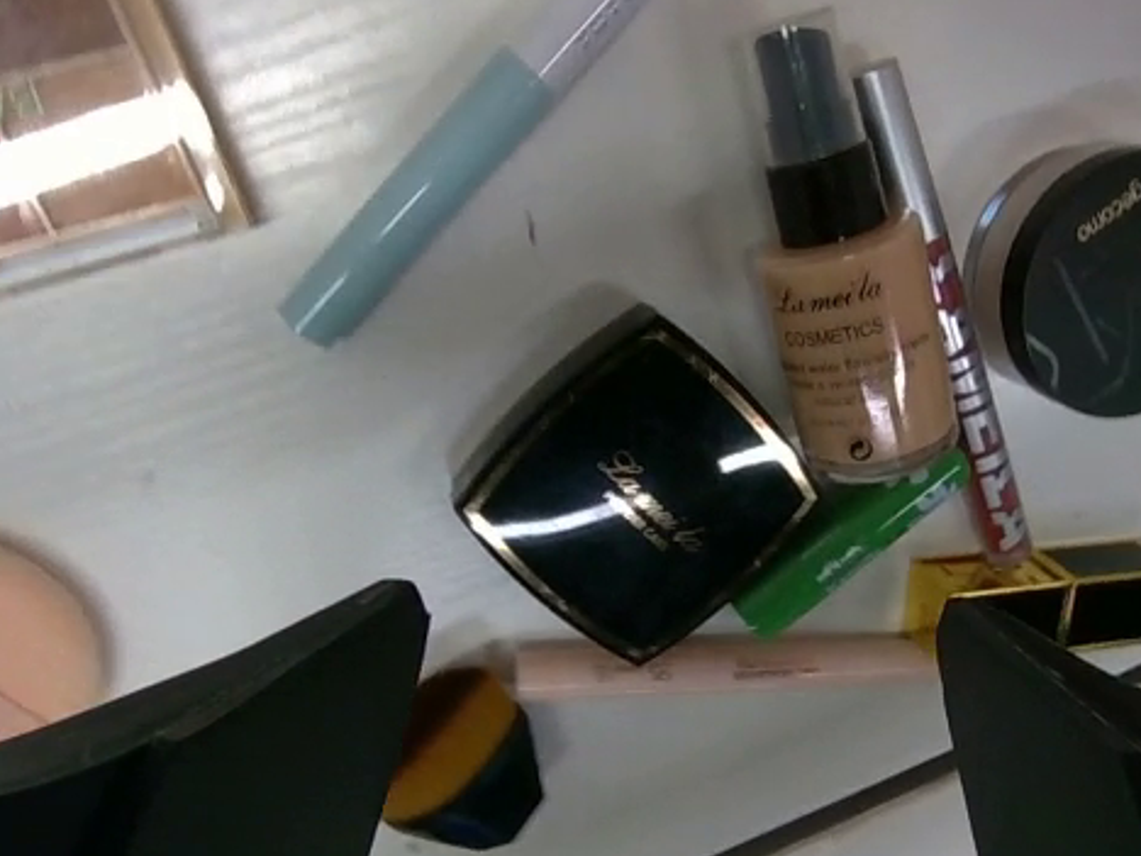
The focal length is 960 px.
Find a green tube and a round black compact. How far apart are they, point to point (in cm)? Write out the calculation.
Green tube: pixel (852, 562), depth ≈ 23.5 cm
Round black compact: pixel (1108, 276), depth ≈ 21.5 cm
Gap in the image plane ≈ 8.6 cm
Depth gap = 23.5 - 21.5 = 2.0 cm
Distance = √(gap in the image plane² + depth gap²) = √(8.6² + 2.0²) = 8.8 cm
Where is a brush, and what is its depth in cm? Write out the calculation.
Location: (459, 757)
Edges: (450, 845), (498, 676)
Span in pixels = √((498 - 450)² + (845 - 676)²) = 176 px
Real span ≈ 4.3 cm
Distance = focal length · real span / span in pixels = 960 · 4.3 / 176 = 23.5 cm
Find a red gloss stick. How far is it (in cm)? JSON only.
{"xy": [952, 318], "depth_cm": 22.6}
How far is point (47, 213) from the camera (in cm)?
17.7
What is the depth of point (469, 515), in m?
0.205
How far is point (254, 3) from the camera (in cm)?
17.5
